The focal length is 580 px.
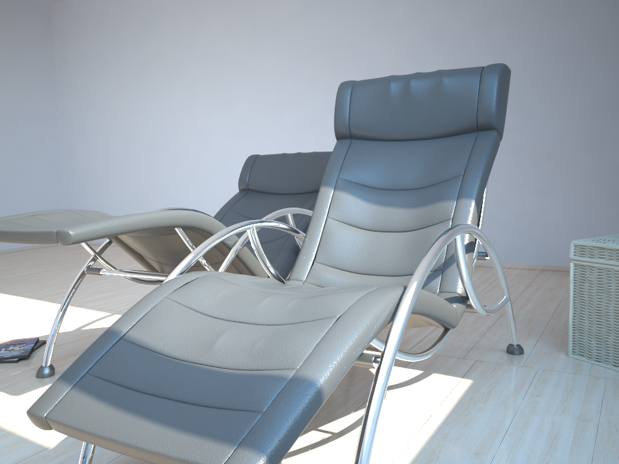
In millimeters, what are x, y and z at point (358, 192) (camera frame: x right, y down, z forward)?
(203, -164, 2381)

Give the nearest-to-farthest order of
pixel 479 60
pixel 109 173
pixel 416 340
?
pixel 416 340 < pixel 479 60 < pixel 109 173

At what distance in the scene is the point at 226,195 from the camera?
19.7 ft

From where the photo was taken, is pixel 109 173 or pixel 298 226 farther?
pixel 109 173

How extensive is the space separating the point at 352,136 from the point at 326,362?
158 centimetres

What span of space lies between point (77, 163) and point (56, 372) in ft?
16.8

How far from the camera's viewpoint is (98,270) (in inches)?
102

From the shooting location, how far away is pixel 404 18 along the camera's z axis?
485cm

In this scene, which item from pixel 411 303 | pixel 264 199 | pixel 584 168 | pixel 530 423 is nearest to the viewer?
pixel 411 303

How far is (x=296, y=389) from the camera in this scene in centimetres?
111

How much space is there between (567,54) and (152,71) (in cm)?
419

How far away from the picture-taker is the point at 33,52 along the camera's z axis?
269 inches

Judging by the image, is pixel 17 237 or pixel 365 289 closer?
pixel 365 289

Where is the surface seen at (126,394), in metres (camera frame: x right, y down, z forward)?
(-0.40, 0.35, 1.26)

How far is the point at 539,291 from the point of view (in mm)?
3797

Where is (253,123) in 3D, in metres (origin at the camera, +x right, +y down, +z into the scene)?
(-0.56, -1.08, 5.73)

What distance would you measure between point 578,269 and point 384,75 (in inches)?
118

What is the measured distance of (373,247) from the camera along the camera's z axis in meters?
2.23

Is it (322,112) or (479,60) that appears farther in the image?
(322,112)

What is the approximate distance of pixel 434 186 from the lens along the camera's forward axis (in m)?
2.24

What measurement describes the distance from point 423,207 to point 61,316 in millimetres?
1628

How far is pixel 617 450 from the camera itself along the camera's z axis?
170 centimetres

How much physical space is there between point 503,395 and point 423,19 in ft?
11.7
